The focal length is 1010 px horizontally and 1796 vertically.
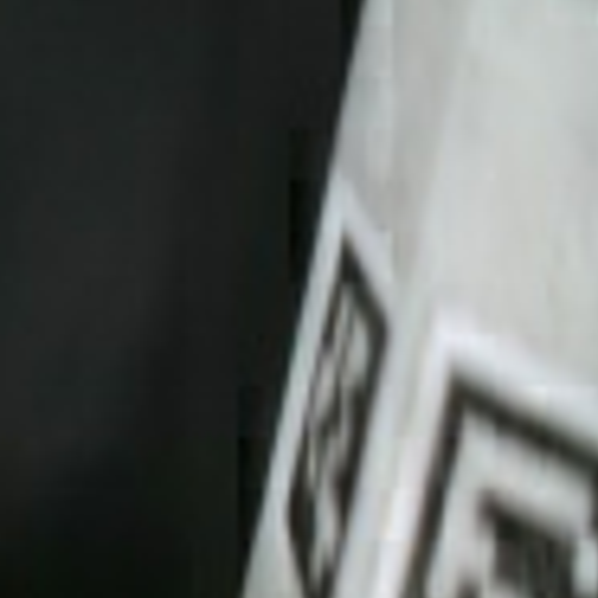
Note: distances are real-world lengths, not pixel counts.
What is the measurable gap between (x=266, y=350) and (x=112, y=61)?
26 mm

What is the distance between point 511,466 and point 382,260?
16 millimetres

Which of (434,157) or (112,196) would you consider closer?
(434,157)

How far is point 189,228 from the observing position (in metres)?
0.117

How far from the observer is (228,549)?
123 millimetres

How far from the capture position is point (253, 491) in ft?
0.402

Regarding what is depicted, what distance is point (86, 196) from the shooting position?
0.114 m

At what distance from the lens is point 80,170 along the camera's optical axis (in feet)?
0.371

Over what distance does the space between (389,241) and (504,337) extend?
0.012 metres

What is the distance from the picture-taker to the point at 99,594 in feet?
0.396

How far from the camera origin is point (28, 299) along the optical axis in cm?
11.4

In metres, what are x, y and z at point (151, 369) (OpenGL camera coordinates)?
(-0.017, -0.005, -0.118)

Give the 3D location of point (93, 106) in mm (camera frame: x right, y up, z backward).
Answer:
(-23, 12, -113)

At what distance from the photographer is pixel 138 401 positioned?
0.118 metres

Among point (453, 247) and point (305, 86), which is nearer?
point (453, 247)

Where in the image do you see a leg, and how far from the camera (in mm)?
(511, 389), 95 mm
